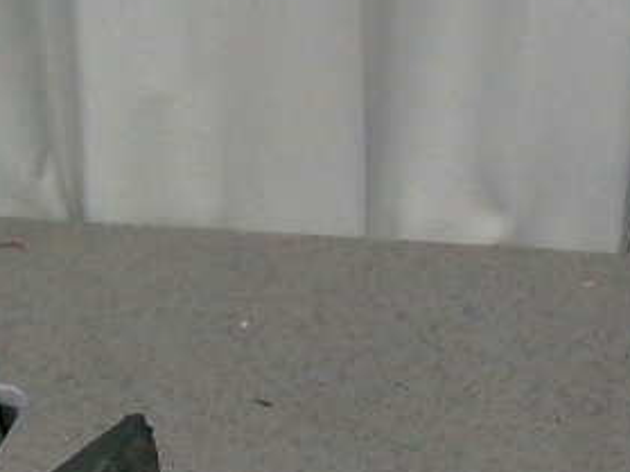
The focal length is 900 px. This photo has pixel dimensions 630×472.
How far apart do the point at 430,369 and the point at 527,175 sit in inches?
6.86

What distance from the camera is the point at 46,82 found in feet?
2.19

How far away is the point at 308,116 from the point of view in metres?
0.62

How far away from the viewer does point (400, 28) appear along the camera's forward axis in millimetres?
596

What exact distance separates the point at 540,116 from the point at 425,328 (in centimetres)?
16.6

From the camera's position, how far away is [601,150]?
607 millimetres

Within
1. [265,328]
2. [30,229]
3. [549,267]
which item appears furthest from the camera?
[30,229]

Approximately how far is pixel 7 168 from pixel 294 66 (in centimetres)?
23.6

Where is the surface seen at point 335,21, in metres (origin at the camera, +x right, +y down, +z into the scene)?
(0.014, -0.136, 0.586)

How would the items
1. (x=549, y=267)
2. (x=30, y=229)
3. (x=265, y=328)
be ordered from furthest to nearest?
(x=30, y=229), (x=549, y=267), (x=265, y=328)

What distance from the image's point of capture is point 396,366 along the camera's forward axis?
1.766 ft

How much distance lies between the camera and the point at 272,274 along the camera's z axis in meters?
0.63

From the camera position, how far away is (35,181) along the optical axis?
706mm

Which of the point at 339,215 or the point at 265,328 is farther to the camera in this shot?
the point at 339,215

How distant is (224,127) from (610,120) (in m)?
0.27

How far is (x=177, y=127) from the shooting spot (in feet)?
2.13

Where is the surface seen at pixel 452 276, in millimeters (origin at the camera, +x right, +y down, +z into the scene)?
(96, 28, 622)

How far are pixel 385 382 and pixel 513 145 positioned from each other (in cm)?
20.2

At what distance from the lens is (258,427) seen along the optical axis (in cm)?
49.7

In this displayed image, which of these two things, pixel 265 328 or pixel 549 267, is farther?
pixel 549 267

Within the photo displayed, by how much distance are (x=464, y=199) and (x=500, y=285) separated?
0.07 meters

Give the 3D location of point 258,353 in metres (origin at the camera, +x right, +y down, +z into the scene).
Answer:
(-0.033, 0.071, 0.553)
